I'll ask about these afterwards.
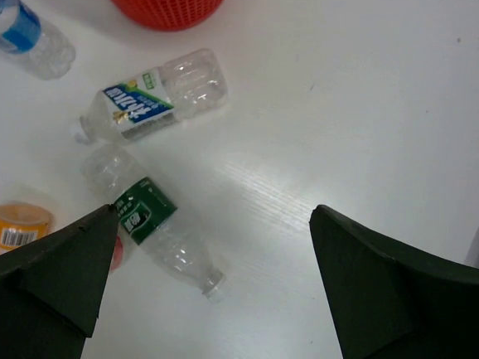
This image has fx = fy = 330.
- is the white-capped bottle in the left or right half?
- Left
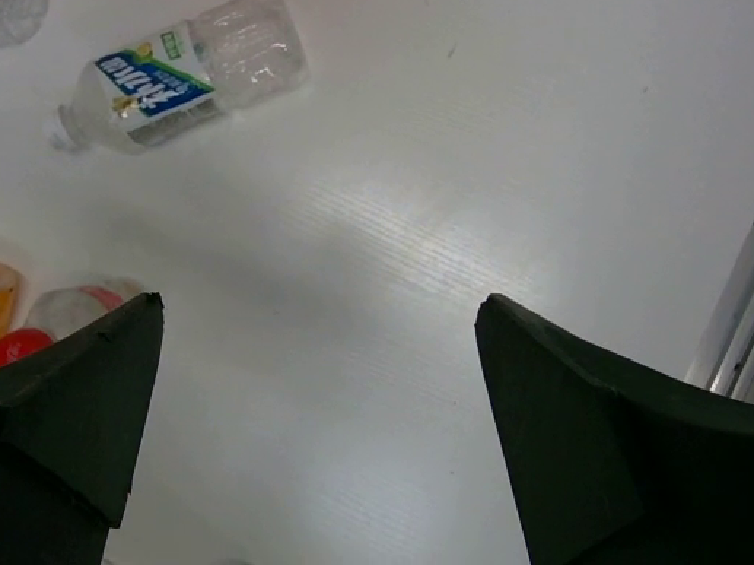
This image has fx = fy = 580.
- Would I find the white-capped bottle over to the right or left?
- Left
